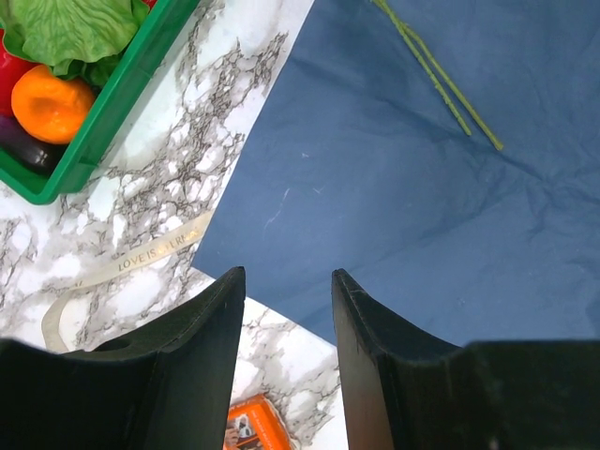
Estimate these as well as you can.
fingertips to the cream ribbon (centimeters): 34.6
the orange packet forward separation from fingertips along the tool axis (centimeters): 1.4
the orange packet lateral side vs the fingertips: left
